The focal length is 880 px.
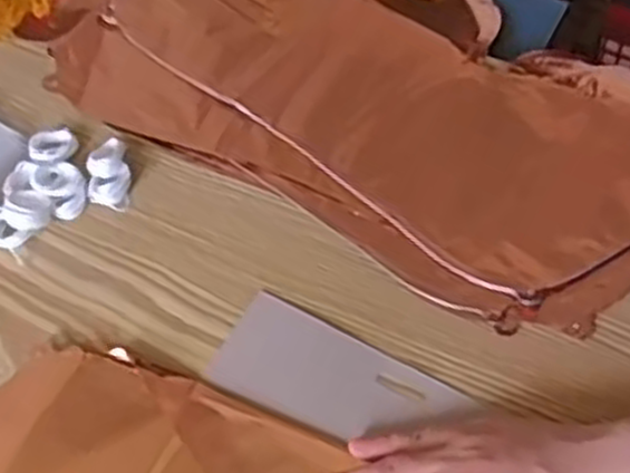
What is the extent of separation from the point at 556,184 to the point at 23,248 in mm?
316

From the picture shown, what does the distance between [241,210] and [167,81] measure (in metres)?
0.109

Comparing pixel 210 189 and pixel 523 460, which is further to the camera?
pixel 210 189

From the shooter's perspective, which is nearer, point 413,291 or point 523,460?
point 523,460

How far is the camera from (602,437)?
0.399 m

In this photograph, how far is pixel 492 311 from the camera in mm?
476

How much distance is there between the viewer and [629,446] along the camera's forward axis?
15.53 inches

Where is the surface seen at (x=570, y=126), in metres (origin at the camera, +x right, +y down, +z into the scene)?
(0.156, -0.067, 0.536)

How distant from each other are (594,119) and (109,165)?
297mm

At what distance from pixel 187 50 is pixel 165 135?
2.54 inches

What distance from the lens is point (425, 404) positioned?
0.456 metres

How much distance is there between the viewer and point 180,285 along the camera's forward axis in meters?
0.503

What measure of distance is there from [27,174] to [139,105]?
0.084 metres

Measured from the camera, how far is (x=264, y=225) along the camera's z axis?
52.1cm

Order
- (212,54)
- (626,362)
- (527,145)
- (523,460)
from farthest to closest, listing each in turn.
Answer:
(212,54) → (527,145) → (626,362) → (523,460)

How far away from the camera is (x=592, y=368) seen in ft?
1.507

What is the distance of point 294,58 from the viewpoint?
579mm

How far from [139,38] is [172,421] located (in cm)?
27.0

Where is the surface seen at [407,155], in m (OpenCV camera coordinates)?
(0.055, -0.048, 0.525)

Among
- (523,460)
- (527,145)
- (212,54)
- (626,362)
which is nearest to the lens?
(523,460)

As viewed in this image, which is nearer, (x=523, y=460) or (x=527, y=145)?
(x=523, y=460)

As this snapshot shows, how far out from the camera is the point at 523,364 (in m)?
0.462

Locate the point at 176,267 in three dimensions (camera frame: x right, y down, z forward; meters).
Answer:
(-0.080, 0.018, 0.510)
